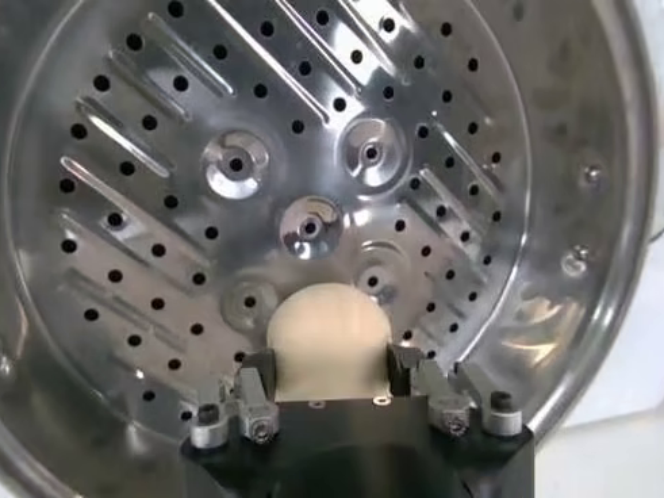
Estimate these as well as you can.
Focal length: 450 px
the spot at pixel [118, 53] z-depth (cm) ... 18.7
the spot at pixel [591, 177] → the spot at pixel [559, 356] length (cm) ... 9.3
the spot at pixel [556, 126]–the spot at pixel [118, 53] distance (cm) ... 21.9
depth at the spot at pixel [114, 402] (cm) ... 22.2
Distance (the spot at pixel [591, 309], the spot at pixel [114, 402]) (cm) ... 24.7
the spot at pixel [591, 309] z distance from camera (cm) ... 23.0
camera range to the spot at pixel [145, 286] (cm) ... 21.9
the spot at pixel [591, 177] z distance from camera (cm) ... 23.1
